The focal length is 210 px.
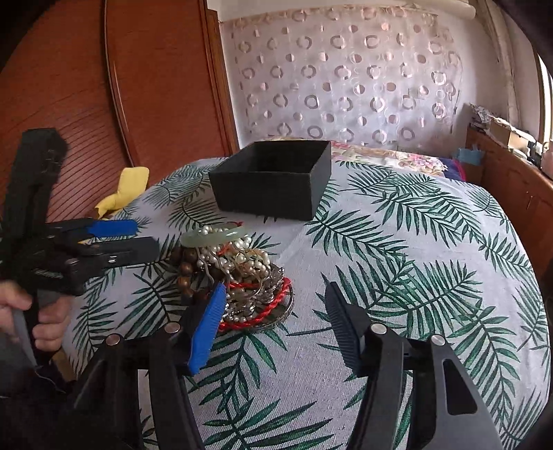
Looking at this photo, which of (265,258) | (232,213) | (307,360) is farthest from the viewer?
(232,213)

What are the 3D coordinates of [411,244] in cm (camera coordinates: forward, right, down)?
(18.3, 13.7, 1.1)

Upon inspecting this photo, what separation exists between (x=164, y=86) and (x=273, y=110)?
141.1cm

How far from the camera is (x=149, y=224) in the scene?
28.9 centimetres

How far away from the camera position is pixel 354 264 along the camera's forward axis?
0.178 metres

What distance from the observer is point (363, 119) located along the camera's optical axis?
1.692m

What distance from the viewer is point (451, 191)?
9.70 inches

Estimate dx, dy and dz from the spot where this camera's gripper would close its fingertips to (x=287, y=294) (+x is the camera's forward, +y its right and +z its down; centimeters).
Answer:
(2.6, 0.8, 0.9)

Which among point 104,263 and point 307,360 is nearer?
point 104,263

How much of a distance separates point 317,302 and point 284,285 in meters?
0.033

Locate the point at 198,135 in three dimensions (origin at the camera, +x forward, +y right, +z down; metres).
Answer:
(1.125, -0.464, -0.592)

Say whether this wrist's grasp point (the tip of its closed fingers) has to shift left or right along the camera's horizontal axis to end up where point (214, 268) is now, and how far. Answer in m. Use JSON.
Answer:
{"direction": "left", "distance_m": 0.052}

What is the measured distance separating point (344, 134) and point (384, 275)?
2.073 m

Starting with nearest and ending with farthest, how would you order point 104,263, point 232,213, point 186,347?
point 186,347 < point 104,263 < point 232,213

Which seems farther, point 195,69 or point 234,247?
point 195,69

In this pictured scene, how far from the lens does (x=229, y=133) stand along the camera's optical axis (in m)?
1.368

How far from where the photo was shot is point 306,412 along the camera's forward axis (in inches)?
3.63

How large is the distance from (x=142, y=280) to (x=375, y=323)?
222 mm

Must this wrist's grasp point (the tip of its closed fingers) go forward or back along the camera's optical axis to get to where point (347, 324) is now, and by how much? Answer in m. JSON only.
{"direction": "back", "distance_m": 0.050}

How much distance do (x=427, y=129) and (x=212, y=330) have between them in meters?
2.248

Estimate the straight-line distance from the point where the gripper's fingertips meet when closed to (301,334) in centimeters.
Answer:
3.9

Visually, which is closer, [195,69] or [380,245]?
[380,245]

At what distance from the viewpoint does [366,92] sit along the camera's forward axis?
1513mm

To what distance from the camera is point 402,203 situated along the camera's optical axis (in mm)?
239

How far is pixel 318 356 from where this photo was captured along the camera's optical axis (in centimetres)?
12.1

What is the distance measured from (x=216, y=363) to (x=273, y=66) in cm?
233.1

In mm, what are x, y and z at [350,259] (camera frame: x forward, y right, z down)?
(183, 68, 23)
